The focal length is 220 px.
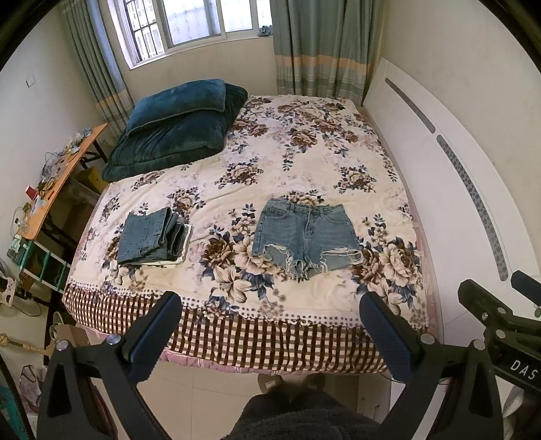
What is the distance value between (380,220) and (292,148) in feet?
2.036

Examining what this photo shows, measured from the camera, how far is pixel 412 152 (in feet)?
3.161

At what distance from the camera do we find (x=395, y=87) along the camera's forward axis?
106.6cm

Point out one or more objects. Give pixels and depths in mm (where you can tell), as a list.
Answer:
- white headboard (454,187)
- floral bedspread (303,159): 1108 mm
- cluttered orange table (60,176)

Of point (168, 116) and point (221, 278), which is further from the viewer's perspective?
point (168, 116)

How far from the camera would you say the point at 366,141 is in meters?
1.189

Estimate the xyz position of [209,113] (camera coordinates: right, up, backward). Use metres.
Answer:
(-0.362, 0.634, -1.133)

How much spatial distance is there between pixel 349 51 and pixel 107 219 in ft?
6.860

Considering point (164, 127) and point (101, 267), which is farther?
point (164, 127)

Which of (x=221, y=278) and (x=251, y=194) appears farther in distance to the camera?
(x=251, y=194)

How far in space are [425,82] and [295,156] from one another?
35.86 inches

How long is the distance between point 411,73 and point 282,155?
1.015 metres

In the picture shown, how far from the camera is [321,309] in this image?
0.678 metres

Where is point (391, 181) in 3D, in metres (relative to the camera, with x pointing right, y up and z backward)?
(0.643, 0.207, -1.002)

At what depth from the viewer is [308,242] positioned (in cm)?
82.5

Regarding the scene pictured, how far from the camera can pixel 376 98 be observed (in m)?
1.330

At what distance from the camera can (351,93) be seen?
1.560 m

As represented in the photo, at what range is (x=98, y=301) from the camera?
0.709 meters
